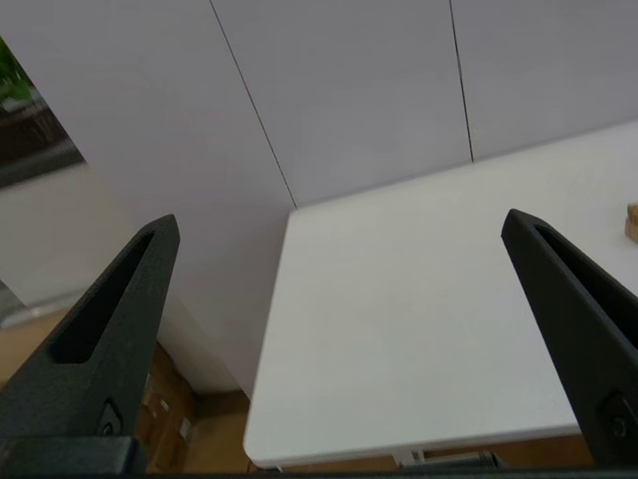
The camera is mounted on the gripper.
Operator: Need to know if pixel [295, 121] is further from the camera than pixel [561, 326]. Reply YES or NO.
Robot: YES
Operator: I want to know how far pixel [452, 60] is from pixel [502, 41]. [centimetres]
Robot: about 9.0 cm
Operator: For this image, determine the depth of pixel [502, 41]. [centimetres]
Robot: about 77.9 cm
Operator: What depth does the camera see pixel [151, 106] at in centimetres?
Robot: about 88.8 cm
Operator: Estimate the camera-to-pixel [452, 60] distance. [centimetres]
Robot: about 80.3 cm
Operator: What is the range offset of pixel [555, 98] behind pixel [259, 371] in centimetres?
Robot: about 20.8 cm
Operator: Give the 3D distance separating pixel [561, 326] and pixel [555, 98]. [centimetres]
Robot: about 88.8 cm
